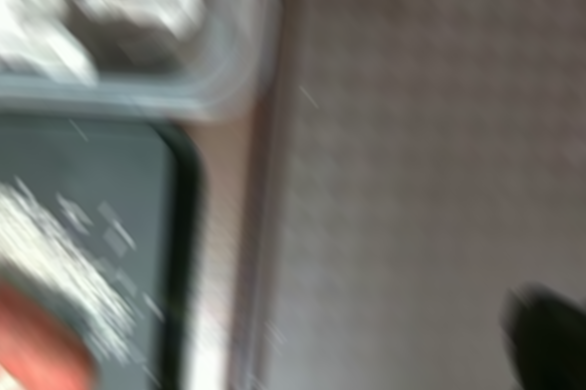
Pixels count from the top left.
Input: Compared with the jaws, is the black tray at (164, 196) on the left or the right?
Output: left
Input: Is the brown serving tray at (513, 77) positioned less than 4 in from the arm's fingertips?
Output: no
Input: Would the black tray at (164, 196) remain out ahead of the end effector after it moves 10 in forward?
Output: no
